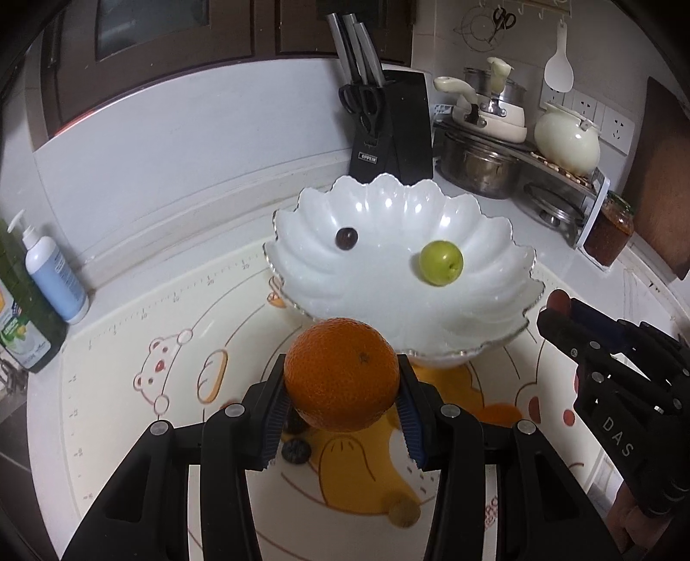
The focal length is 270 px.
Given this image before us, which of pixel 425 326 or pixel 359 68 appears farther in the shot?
pixel 359 68

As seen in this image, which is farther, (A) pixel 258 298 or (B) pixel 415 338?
(A) pixel 258 298

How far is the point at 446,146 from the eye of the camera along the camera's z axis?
49.4 cm

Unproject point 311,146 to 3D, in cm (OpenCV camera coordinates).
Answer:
(-5.5, -26.3, 42.2)

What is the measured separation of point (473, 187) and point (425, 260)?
0.349 m

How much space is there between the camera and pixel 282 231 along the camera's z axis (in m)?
0.268

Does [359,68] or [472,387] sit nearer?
[472,387]

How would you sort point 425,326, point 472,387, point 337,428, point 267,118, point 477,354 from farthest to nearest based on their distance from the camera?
point 267,118, point 425,326, point 472,387, point 477,354, point 337,428

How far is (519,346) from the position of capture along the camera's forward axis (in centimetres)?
23.6

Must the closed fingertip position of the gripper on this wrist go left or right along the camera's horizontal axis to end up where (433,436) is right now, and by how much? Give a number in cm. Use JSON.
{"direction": "right", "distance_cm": 2.7}

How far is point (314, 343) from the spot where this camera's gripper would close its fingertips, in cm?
4.1

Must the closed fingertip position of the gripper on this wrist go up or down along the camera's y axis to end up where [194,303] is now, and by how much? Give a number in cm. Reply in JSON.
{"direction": "up", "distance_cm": 2.3}

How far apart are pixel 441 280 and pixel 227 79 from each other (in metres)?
0.394

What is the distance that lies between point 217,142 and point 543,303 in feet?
1.682

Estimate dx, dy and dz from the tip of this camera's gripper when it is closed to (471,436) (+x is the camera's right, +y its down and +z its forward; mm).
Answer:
(36, 5, -70)

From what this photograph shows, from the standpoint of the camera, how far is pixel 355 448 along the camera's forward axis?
0.177 m

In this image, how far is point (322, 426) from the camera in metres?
0.089

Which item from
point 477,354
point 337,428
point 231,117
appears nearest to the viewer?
point 337,428

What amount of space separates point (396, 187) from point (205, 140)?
288mm

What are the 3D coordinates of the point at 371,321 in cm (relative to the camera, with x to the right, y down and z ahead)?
(2.8, 2.7, 25.2)

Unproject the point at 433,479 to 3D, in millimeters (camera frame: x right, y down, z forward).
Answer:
(69, 141, 156)

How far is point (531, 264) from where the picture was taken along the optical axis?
9.05 inches

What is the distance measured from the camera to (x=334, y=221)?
13.14 inches

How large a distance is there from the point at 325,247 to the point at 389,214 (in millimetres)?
105

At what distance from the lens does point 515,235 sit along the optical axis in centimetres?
39.2

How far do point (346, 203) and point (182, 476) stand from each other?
1.102 ft

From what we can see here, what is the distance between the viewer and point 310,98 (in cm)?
35.4
